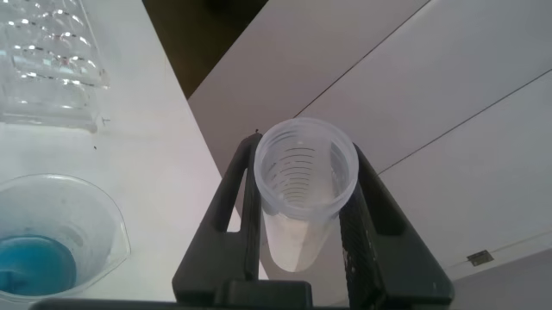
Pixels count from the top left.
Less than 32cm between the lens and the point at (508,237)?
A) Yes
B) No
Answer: B
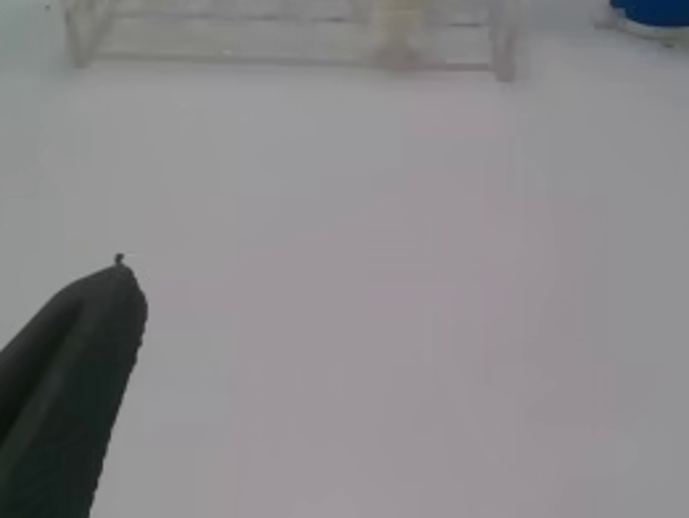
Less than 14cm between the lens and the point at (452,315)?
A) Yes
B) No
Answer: B
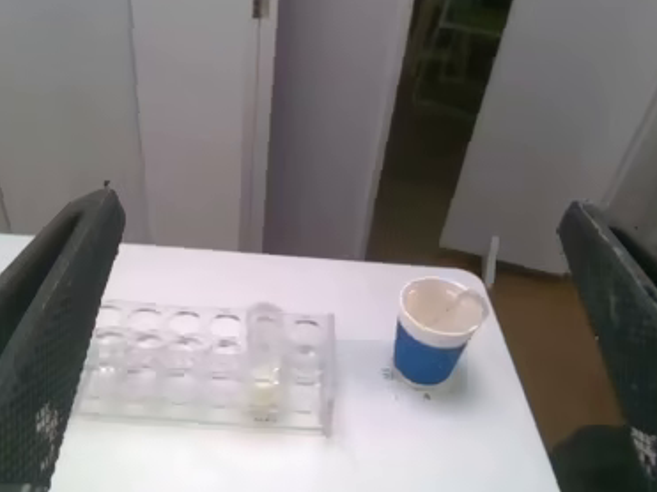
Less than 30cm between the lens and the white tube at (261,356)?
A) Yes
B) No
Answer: B
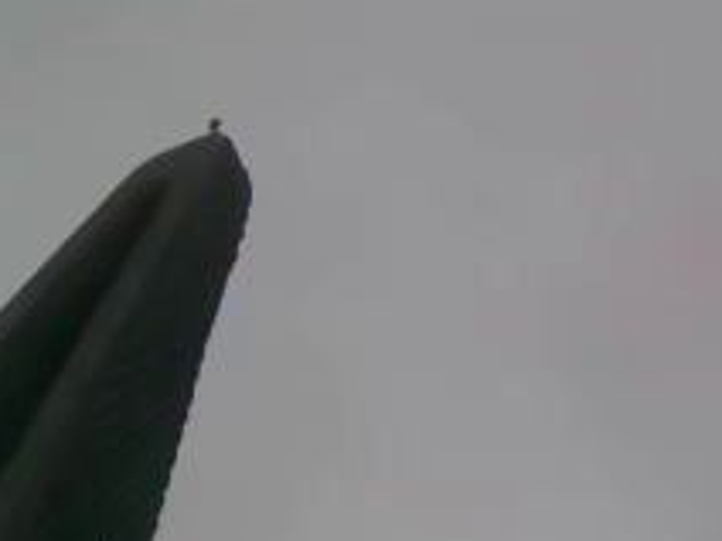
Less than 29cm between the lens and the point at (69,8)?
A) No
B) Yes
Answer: A
